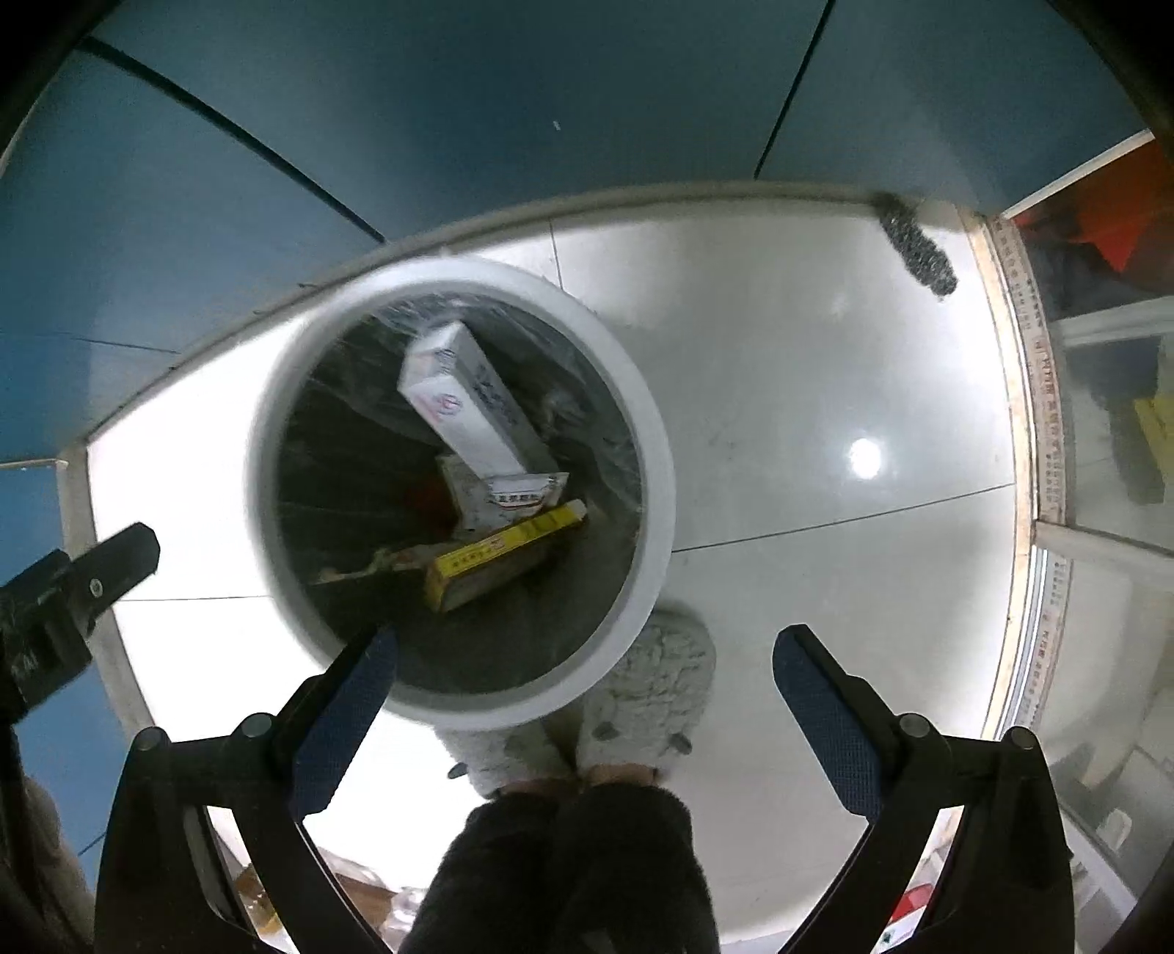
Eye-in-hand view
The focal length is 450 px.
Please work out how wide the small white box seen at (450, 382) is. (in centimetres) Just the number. 5.3
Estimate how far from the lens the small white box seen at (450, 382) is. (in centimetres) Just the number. 23.4
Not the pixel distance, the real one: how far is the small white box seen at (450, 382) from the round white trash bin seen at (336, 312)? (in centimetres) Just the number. 7.7
